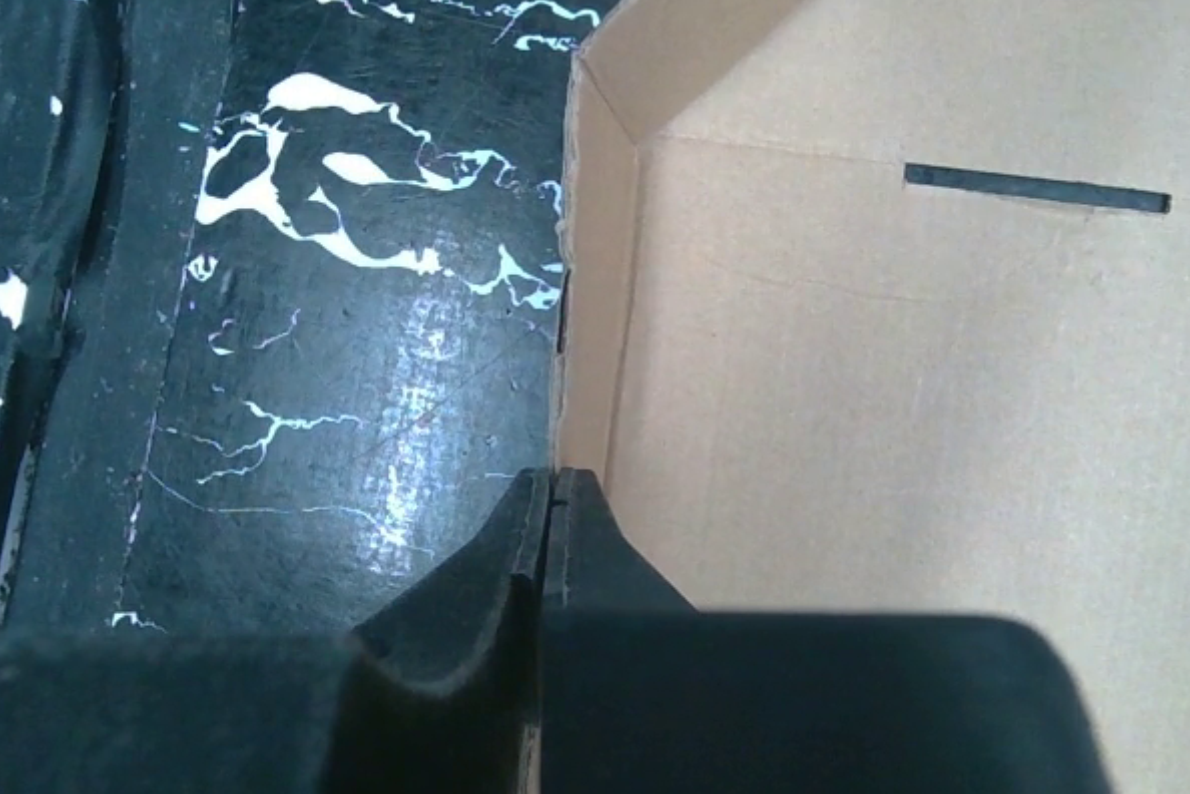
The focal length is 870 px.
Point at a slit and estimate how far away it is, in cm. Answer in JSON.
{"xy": [1082, 195], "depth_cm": 19.2}
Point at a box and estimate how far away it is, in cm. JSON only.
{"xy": [936, 398], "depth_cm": 19.5}
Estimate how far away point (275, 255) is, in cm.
20.1
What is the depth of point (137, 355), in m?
0.21
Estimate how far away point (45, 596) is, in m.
0.21
